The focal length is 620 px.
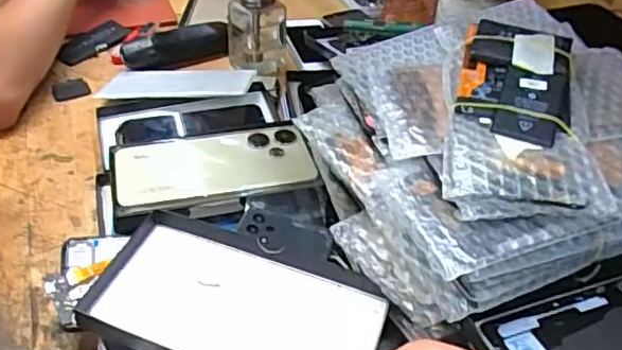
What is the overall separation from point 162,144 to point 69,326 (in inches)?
7.55

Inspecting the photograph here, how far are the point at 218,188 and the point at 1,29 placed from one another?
286mm

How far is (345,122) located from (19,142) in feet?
1.12

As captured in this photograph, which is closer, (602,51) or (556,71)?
(556,71)

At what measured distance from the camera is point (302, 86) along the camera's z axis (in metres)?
0.65

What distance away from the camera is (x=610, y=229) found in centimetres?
37.0

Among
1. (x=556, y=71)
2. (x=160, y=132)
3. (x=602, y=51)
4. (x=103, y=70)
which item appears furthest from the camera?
(x=103, y=70)

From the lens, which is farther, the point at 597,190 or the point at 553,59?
the point at 553,59

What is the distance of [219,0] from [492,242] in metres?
0.67

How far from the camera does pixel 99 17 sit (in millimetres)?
777

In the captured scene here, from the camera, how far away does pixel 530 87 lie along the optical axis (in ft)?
1.27

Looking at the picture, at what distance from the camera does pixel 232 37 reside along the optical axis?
709mm

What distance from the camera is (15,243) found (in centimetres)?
48.8

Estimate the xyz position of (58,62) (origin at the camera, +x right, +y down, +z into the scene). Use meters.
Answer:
(-0.296, -0.132, 0.697)

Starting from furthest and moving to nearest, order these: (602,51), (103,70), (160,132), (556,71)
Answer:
(103,70) > (160,132) > (602,51) > (556,71)

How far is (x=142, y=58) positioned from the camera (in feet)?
2.28

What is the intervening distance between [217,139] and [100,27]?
31.1cm

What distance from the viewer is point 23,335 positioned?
1.395 ft

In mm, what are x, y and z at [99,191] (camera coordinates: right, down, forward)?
(-190, 15, 541)

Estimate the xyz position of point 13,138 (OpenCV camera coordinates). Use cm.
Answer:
(-29.4, -3.6, 58.5)

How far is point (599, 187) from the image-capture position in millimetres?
355

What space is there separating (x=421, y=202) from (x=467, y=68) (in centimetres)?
10.0

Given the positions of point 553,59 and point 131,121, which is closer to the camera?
point 553,59
